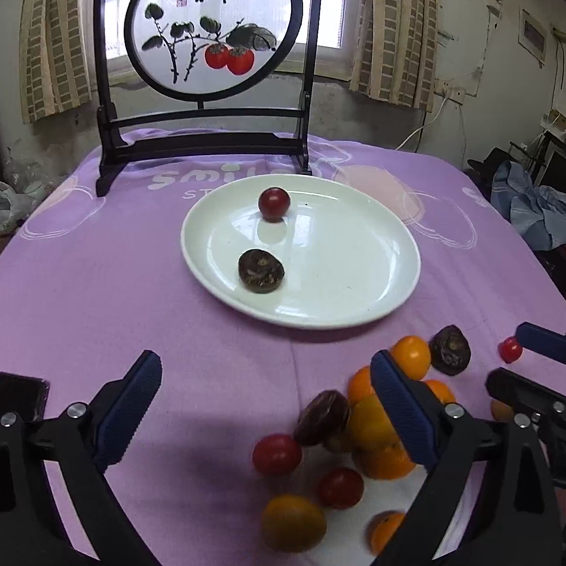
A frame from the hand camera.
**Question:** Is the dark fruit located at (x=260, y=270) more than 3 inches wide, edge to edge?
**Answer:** no

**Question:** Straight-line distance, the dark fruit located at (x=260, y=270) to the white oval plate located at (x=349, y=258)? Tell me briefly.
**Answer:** Around 4 inches.

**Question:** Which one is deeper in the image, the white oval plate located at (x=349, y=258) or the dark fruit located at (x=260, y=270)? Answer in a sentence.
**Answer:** I'd go with the white oval plate.

